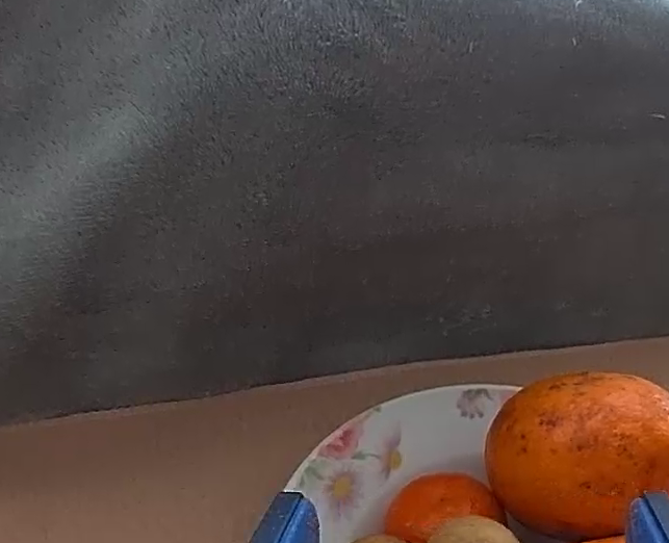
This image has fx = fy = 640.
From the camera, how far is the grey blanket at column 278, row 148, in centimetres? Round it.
That's 18 centimetres.

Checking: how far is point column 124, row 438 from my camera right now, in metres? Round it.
The depth is 0.23 metres.

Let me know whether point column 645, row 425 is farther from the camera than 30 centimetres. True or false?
false

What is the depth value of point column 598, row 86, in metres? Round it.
Close to 0.21 metres.

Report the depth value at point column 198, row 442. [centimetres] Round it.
Approximately 23 centimetres.

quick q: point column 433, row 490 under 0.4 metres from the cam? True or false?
true

